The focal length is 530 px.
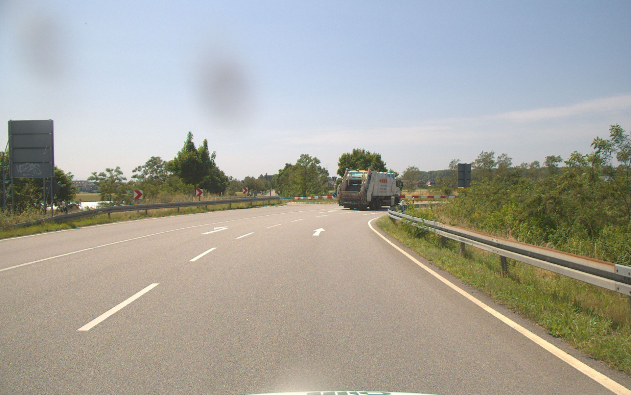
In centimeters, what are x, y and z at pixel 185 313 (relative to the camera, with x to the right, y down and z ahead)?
(-174, 146, 682)

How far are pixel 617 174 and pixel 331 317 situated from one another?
47.6ft

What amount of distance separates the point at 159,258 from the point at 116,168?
38019 millimetres

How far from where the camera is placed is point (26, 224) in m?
20.0

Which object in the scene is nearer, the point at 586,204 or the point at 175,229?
the point at 586,204

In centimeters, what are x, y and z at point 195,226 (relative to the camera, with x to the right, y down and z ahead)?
(-577, 141, 2439)

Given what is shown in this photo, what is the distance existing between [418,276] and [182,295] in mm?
4399

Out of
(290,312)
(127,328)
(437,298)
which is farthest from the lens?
(437,298)

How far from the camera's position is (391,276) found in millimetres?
10005

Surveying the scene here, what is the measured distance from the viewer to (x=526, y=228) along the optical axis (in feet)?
51.3

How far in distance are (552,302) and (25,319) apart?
6730 millimetres

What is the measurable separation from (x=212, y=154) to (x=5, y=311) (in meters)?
50.5

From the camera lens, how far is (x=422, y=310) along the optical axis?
715cm

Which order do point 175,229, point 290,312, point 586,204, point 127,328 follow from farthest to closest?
point 175,229 → point 586,204 → point 290,312 → point 127,328

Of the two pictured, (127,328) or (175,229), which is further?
(175,229)

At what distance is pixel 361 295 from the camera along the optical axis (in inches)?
322

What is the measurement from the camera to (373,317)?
6.78m

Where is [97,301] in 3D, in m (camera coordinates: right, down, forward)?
(-3.14, 1.43, 7.48)

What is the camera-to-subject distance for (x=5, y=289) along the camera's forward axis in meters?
8.27

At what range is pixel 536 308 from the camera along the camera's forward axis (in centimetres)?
707

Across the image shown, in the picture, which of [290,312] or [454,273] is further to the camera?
[454,273]

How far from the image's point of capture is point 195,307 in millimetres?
7207

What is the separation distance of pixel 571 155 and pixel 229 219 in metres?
18.0
